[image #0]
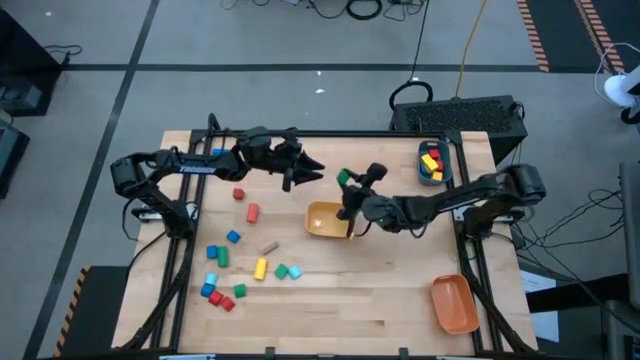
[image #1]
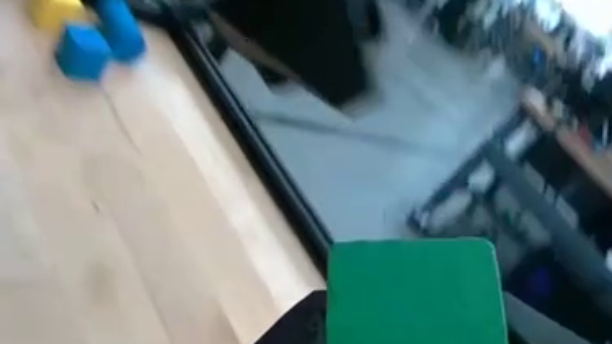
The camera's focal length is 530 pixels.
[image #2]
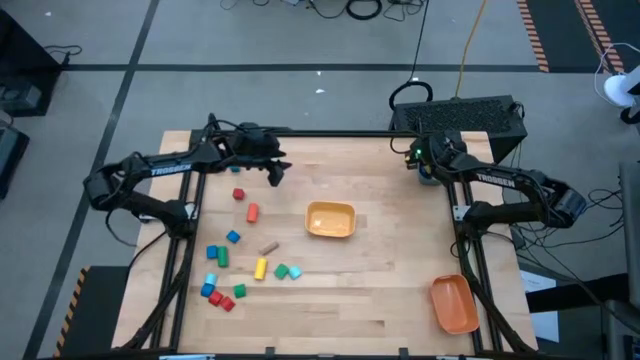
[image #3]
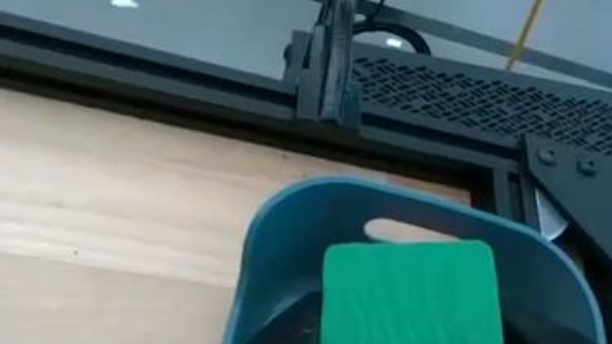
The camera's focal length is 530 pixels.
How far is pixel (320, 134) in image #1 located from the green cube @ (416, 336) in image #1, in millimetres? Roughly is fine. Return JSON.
{"value_mm": 2750}

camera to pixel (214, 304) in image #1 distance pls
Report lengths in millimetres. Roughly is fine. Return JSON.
{"value_mm": 354}

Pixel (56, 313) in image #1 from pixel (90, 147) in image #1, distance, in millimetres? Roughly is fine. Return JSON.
{"value_mm": 147}

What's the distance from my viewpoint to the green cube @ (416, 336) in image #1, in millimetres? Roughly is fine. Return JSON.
{"value_mm": 81}

